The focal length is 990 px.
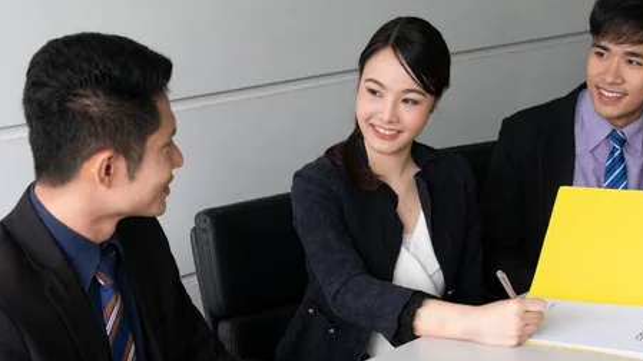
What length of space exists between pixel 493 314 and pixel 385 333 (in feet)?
0.70

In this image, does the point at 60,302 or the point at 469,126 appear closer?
the point at 60,302

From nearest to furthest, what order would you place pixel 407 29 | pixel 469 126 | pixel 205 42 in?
pixel 407 29, pixel 205 42, pixel 469 126

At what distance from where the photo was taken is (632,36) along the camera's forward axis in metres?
2.40

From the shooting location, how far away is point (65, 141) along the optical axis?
1.56m

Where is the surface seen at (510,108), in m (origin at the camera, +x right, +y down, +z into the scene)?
(0.72, -0.28, 3.76)

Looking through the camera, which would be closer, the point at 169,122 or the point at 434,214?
the point at 169,122

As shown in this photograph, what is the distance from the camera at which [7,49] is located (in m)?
2.36

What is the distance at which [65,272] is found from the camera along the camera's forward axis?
5.14 ft

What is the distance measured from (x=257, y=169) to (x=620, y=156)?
104cm

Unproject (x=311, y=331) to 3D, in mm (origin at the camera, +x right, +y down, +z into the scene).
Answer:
(-21, 319, 2085)

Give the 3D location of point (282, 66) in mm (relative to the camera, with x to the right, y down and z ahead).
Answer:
(-115, -338, 2938)

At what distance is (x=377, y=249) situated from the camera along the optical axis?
2092mm

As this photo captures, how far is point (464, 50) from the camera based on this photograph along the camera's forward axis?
11.6 ft

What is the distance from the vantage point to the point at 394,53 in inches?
81.7

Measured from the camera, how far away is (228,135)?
283cm

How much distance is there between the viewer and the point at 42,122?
5.11ft

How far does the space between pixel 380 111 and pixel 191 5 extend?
83cm

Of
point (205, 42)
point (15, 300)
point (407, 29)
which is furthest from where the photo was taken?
point (205, 42)

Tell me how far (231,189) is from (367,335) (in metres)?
0.95

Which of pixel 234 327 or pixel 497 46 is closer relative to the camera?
pixel 234 327

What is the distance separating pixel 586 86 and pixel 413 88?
2.32ft

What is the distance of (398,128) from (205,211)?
44cm
